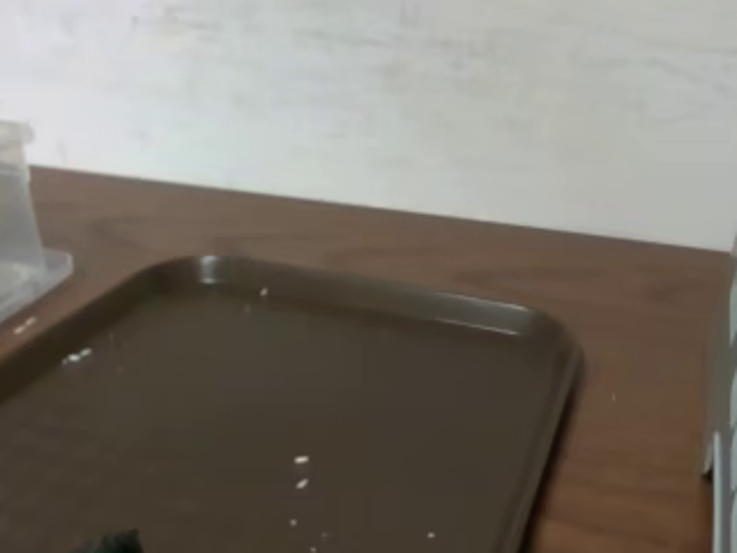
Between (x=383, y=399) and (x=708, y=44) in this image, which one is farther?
(x=708, y=44)

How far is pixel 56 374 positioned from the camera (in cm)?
45.2

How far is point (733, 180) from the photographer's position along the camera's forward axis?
0.545m

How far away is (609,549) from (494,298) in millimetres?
208

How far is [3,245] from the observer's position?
0.527 m

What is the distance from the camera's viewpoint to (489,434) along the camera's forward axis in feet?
1.257

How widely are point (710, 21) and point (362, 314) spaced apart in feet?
1.058

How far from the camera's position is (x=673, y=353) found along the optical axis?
0.444m

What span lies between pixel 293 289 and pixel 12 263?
180mm

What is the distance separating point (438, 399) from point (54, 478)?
7.46 inches

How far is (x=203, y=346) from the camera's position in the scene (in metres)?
0.469

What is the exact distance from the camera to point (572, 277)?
0.538 meters

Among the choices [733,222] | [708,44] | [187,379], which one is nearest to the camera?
[187,379]

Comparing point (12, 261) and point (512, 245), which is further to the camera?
point (512, 245)

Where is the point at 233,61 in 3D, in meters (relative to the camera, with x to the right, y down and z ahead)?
(-0.108, -0.179, 0.664)

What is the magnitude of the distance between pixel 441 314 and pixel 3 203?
28.4cm

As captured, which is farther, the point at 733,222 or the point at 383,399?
the point at 733,222

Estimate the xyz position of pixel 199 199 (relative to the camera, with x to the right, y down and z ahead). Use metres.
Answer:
(-0.144, -0.067, 0.699)

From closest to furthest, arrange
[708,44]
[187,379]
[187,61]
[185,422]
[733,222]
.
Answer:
1. [185,422]
2. [187,379]
3. [708,44]
4. [733,222]
5. [187,61]

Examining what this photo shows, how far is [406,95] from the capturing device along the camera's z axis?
2.031ft

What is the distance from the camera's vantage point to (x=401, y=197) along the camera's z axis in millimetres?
658

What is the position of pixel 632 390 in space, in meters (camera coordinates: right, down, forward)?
(0.152, 0.066, 0.411)

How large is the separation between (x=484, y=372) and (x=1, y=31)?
1.853 ft
